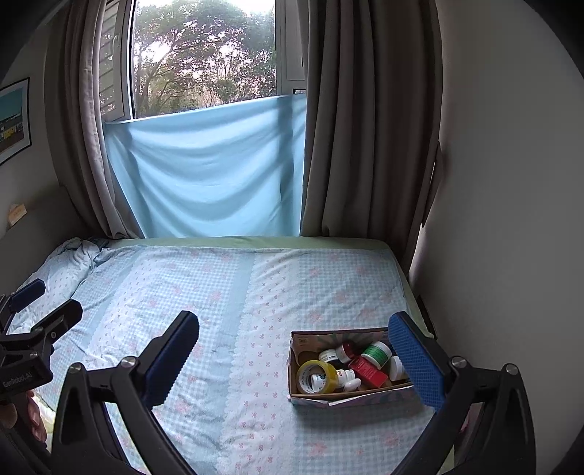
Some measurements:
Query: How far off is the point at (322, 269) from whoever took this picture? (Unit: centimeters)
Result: 79.6 cm
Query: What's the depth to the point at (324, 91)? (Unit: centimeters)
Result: 65.1 cm
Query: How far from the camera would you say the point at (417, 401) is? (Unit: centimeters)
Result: 39.2 cm
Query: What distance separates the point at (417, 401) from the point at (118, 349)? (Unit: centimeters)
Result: 88.0 cm
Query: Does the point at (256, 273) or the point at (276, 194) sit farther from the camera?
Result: The point at (276, 194)
